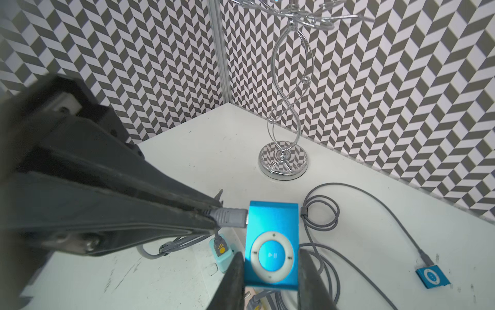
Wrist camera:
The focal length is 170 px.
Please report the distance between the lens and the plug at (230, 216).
10.7cm
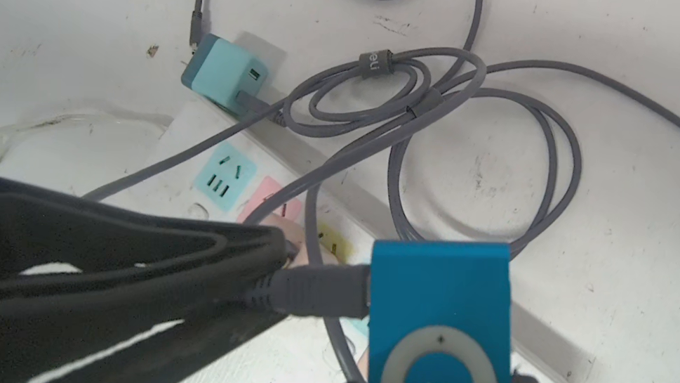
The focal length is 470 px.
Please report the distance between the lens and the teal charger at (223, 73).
33.3cm
